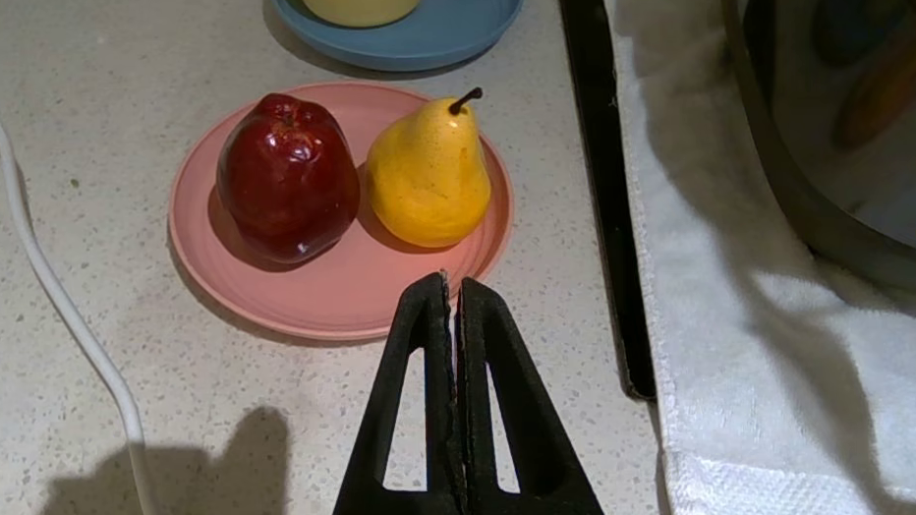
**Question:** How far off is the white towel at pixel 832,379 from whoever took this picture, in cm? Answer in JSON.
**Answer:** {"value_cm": 31.5}

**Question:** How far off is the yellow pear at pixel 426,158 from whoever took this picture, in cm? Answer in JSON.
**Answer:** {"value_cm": 31.1}

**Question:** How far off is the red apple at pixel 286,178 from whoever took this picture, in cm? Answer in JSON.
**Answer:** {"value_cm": 28.9}

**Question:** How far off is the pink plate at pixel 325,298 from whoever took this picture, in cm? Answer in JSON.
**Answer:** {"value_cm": 33.3}

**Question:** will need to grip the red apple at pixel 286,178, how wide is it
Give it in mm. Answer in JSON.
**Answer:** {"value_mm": 64}

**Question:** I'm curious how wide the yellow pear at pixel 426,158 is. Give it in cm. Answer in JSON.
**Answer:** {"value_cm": 6.2}

